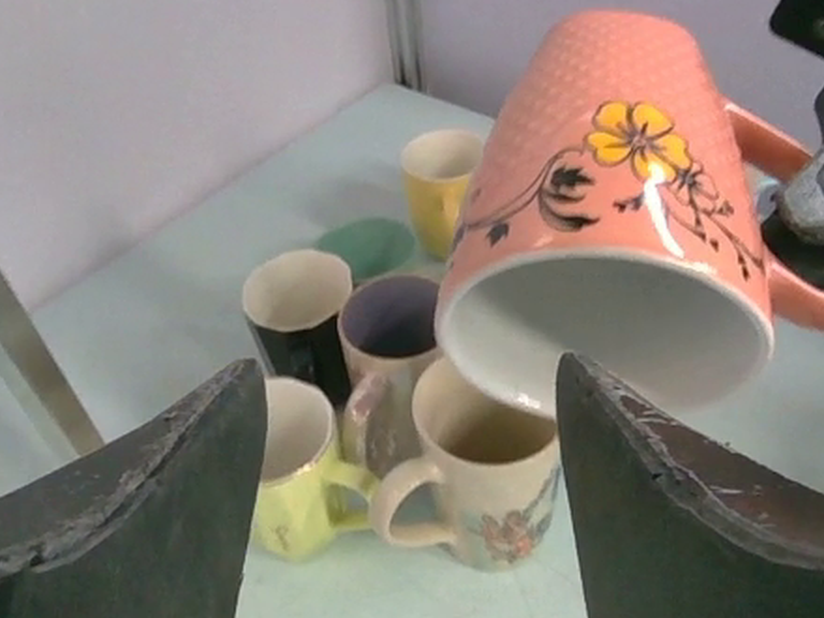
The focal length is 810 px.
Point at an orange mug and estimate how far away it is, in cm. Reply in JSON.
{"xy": [570, 175], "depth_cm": 18.4}
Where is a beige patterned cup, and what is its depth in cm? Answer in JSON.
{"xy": [476, 441], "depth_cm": 52.4}
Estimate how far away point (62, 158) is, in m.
0.737
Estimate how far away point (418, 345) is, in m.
0.586
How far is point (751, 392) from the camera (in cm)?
62.6
